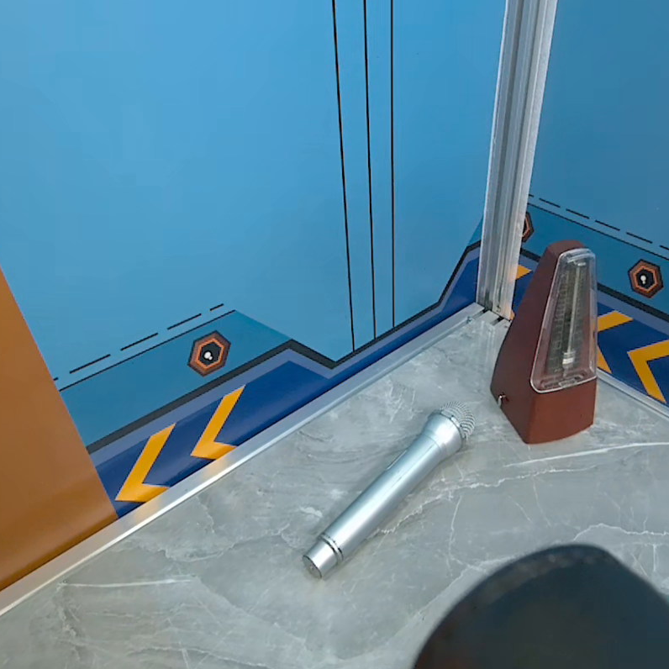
Q1. From where this photo was taken, how far away is the silver microphone? Use a full sentence.
A1. Measured from the camera, the silver microphone is 608 mm away.

Q2. The brown metronome is how far from the camera? Use a full sentence.
A2. The camera depth at the brown metronome is 621 mm.

Q3. What is the maximum extent of the brown metronome? Use a full sentence.
A3. At full length, the brown metronome measures close to 204 mm.

Q4. Would you mind estimating how wide the brown metronome is? Use a full sentence.
A4. Side to side, the width of the brown metronome is about 103 mm.

